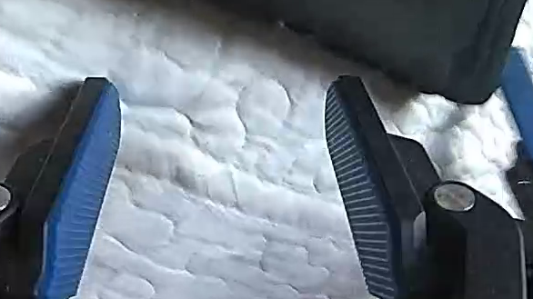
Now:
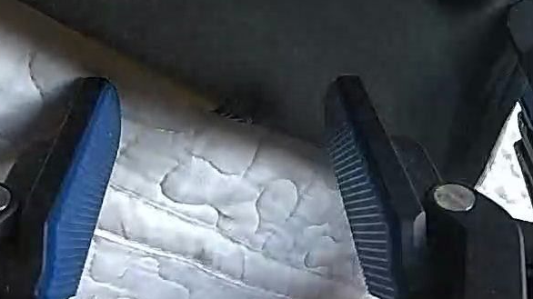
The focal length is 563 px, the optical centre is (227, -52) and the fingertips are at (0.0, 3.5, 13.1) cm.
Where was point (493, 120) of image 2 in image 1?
[506, 14]
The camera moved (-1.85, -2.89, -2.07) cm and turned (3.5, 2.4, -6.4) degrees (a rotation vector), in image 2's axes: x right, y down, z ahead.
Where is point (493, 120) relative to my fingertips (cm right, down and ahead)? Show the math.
Match in image 1: (506, 14)
Lens distortion: too large to triangulate
Depth by eye ≈ 22.0 cm
Right of the camera ≈ 11.7 cm
Down from the camera ≈ 7.6 cm
From the fingertips = (right, down, depth) - fingertips = (11.7, 7.6, 22.0) - (0.0, 3.5, 13.1) = (11.7, 4.1, 8.9) cm
Is that point where the fingertips would close? no
